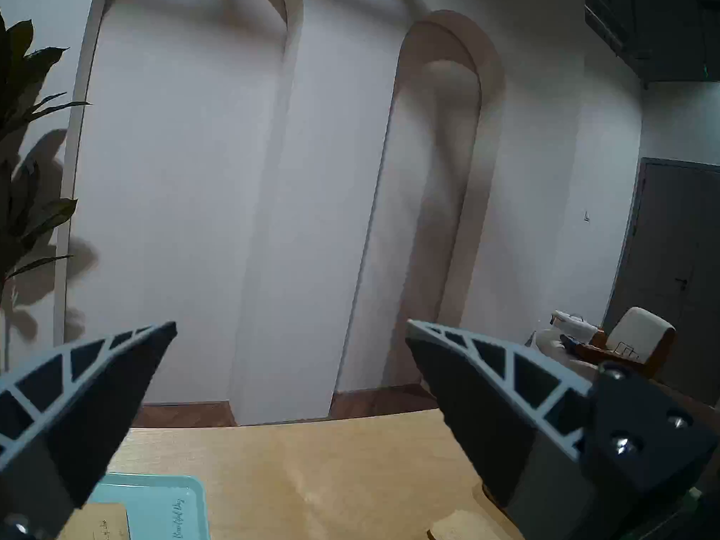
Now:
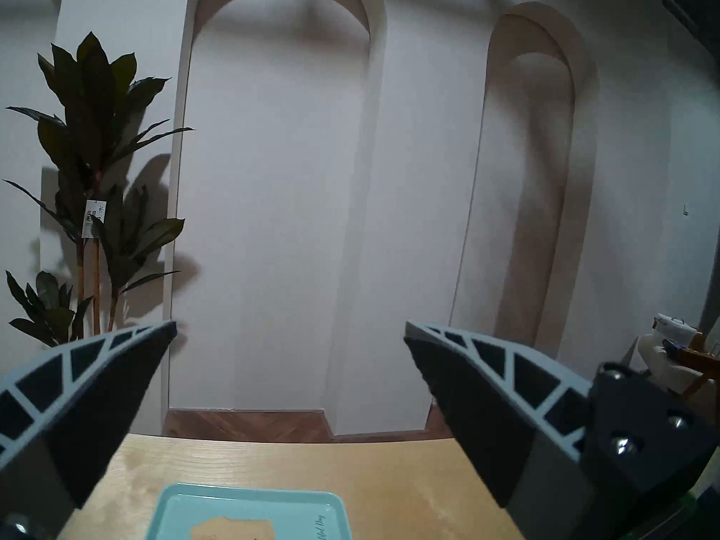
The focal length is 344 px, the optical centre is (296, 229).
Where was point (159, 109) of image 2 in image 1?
[57, 81]
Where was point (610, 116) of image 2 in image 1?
[513, 125]
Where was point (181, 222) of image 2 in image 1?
[74, 202]
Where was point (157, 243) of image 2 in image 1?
[47, 225]
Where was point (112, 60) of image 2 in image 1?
[8, 26]
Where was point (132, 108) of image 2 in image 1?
[29, 79]
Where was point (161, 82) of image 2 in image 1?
[59, 52]
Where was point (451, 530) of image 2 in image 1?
[316, 515]
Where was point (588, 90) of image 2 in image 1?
[494, 99]
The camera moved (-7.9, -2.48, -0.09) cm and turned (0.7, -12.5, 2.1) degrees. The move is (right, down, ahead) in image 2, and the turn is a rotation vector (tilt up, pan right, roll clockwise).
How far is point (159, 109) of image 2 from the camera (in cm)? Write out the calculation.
Same point in image 1: (57, 81)
Lens distortion: too large to triangulate
Depth ≈ 124.4 cm
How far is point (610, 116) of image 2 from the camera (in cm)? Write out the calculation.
Same point in image 1: (513, 125)
Lens distortion: too large to triangulate
Depth ≈ 161.6 cm
